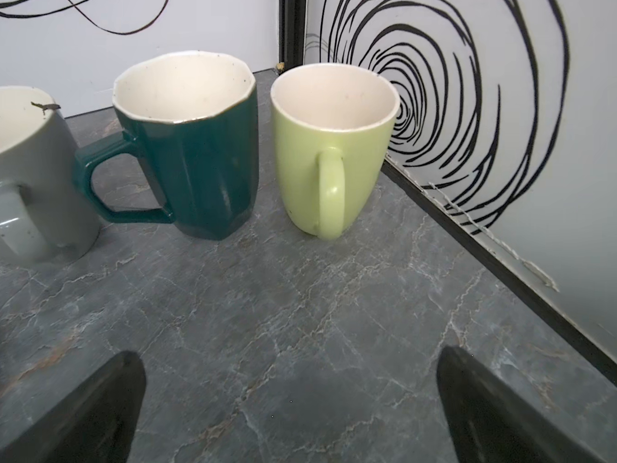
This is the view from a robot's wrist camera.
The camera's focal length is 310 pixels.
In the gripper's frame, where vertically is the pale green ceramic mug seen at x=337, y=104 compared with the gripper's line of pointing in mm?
36 mm up
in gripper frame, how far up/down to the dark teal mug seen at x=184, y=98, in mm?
43 mm up
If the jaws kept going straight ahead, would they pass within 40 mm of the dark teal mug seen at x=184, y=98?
No
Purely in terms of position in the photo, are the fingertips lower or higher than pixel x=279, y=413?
Higher
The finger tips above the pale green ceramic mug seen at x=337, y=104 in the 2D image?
No
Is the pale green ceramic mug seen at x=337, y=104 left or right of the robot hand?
Right
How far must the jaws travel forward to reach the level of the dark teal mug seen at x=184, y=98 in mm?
Roughly 160 mm
